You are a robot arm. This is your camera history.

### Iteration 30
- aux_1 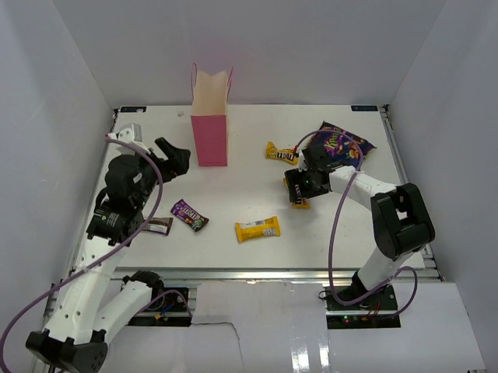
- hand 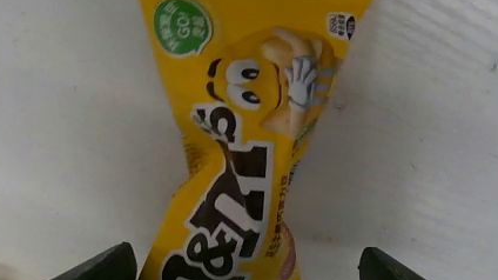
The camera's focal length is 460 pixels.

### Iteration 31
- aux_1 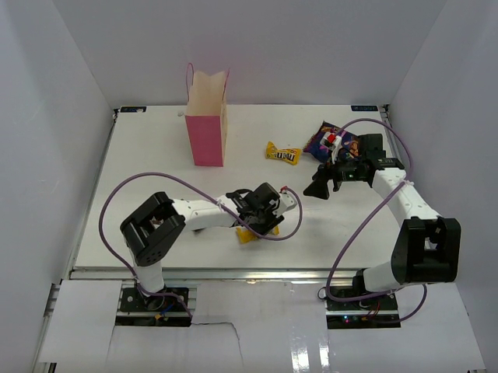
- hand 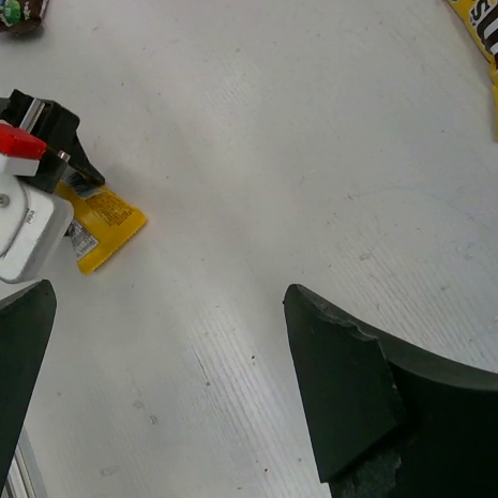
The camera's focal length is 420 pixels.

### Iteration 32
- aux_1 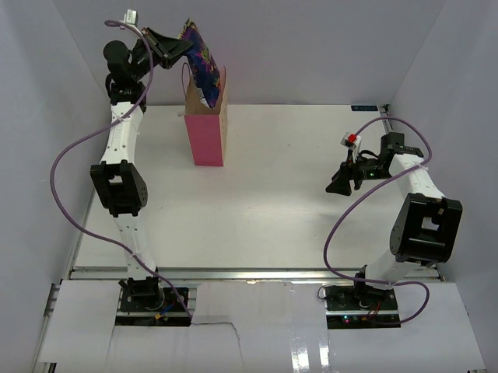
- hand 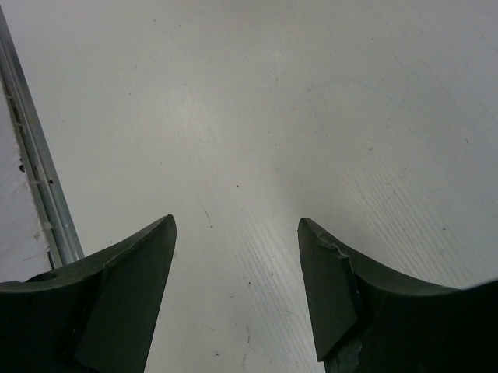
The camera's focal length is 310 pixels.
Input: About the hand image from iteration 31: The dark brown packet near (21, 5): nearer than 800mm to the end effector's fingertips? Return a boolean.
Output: True
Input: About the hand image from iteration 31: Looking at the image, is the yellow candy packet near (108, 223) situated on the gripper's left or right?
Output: left
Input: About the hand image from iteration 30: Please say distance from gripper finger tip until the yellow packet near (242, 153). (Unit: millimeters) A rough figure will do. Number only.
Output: 40
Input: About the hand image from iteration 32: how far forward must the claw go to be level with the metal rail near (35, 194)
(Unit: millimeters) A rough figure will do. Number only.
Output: 152
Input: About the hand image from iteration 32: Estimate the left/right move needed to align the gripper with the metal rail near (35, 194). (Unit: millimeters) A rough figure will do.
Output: left 263
